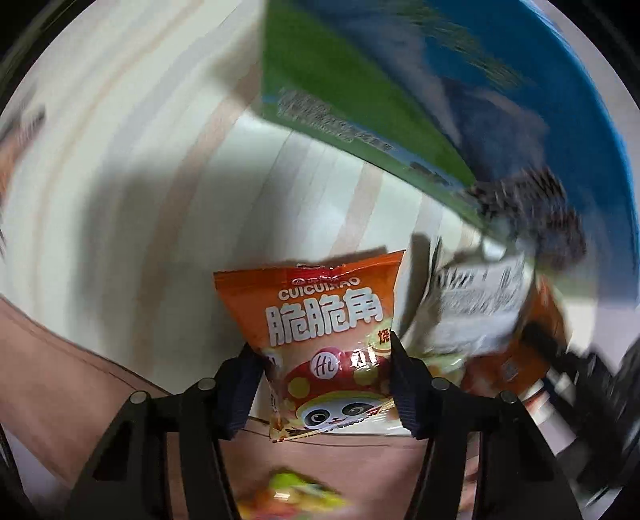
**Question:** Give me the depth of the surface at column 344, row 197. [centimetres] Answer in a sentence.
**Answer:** The z-distance from the camera to the surface at column 344, row 197 is 10.5 centimetres.

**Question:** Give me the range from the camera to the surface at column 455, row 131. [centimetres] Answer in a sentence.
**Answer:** From the viewpoint of this photo, the surface at column 455, row 131 is 6.6 centimetres away.

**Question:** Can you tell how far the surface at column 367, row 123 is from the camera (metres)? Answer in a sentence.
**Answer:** Seen from the camera, the surface at column 367, row 123 lies at a depth of 0.081 metres.

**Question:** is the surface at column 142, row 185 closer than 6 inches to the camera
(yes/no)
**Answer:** yes

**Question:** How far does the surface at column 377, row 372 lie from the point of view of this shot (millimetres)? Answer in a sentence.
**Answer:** From the viewpoint of this photo, the surface at column 377, row 372 is 89 millimetres away.

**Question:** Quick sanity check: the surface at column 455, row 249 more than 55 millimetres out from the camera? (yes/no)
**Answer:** yes

